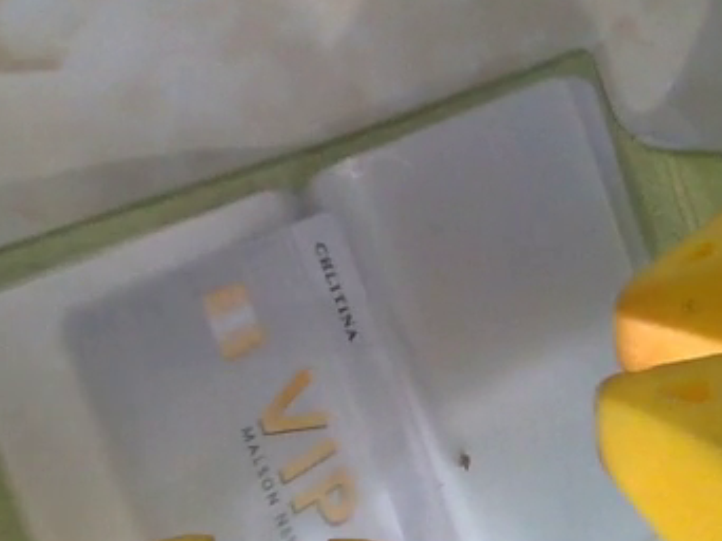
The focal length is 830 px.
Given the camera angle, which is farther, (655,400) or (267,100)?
(267,100)

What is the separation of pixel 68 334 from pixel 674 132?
0.494 feet

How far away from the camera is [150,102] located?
0.477ft

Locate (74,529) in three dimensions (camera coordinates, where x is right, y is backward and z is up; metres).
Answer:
(-0.045, -0.125, -0.041)

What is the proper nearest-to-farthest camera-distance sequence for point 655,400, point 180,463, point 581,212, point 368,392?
point 655,400
point 180,463
point 368,392
point 581,212

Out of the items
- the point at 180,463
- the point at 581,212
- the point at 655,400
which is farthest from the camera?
the point at 581,212

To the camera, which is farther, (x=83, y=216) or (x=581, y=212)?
(x=581, y=212)

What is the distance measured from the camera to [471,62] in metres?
0.180

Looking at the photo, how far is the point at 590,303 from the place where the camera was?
0.178 meters

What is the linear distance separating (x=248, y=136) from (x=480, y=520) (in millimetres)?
84

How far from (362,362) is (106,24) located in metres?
0.075

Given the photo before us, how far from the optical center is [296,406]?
140 millimetres

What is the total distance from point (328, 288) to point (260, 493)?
0.124 ft

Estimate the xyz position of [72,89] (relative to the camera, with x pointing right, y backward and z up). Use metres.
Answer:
(-0.050, -0.139, 0.031)

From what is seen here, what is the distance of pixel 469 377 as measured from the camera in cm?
16.1

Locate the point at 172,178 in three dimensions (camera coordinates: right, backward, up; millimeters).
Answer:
(-34, -146, 16)

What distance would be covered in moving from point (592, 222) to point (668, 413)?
84 millimetres

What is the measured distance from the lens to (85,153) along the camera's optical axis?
0.139m

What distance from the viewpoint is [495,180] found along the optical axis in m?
0.169

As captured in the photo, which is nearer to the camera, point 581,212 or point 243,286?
point 243,286

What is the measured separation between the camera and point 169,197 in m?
0.146

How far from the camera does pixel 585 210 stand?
7.17 inches

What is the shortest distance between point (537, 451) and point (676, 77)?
10.1 centimetres
